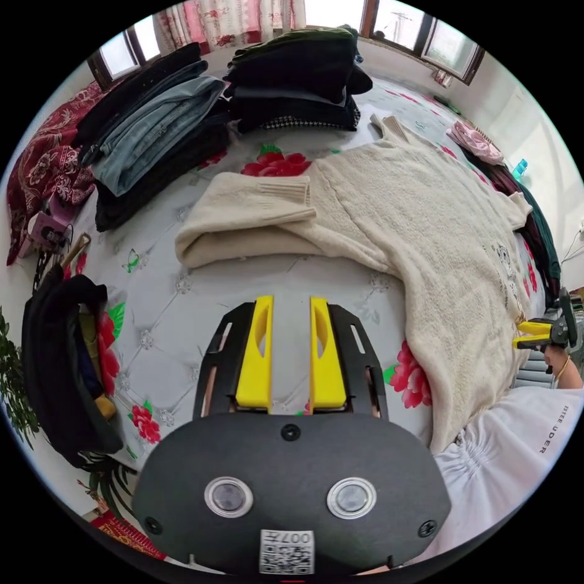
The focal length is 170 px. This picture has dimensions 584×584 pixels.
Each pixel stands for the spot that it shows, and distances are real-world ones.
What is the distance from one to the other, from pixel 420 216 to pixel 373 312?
228mm

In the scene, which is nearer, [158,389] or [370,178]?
[158,389]

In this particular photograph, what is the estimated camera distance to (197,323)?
0.246 metres

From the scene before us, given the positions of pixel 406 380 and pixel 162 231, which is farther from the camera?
pixel 162 231

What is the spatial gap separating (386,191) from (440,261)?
17.5 centimetres

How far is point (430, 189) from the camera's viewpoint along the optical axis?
11.52 inches

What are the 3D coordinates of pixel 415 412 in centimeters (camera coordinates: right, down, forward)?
(21.1, 20.4, 20.2)

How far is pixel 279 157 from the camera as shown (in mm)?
315

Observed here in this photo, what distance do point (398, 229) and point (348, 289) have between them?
0.152 m

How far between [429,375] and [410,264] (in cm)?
18.1

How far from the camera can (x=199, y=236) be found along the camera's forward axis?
0.766 ft

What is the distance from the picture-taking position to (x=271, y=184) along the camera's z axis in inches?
9.08

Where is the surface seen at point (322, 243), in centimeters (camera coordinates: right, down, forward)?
(4.3, -6.8, 23.4)

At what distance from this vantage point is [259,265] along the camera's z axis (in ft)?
0.861

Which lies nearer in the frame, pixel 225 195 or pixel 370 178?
pixel 225 195

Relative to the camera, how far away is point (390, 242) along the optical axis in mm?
248

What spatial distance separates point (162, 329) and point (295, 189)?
1.021 ft

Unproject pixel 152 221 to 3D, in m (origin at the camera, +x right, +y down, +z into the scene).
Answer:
(-0.309, -0.159, 0.292)

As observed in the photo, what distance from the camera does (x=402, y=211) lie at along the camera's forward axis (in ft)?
0.909

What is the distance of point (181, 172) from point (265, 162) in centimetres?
20.9

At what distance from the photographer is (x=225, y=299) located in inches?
9.95
